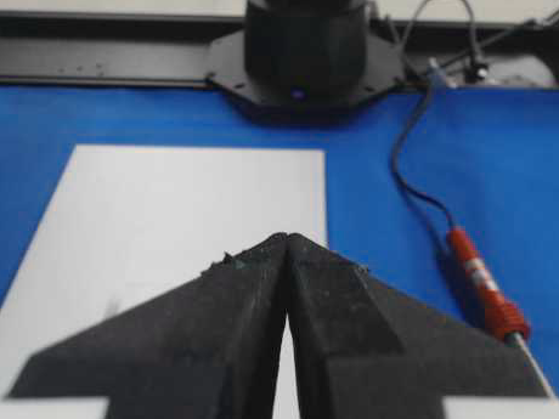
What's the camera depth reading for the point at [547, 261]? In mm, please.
595 millimeters
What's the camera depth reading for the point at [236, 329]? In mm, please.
90 millimeters
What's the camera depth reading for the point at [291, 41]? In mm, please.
744 millimeters
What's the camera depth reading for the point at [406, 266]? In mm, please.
581 millimeters
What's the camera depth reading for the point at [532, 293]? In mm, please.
561 millimeters
